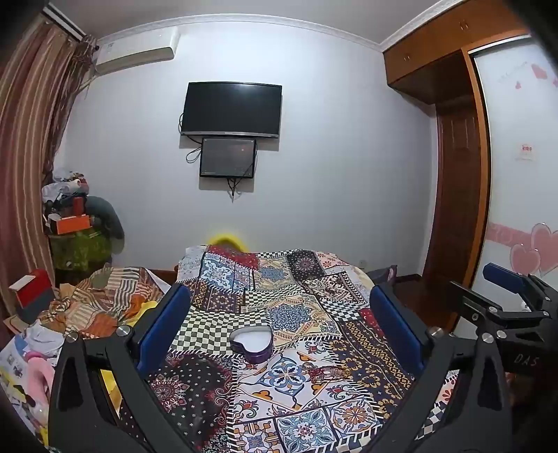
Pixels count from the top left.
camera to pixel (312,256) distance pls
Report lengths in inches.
40.6 inches
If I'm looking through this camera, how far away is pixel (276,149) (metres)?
1.564 metres
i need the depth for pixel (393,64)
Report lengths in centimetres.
141.9 centimetres
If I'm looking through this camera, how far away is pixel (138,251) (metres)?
1.502 metres
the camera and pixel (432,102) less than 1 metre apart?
Nope
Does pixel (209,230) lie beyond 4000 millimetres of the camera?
Nope
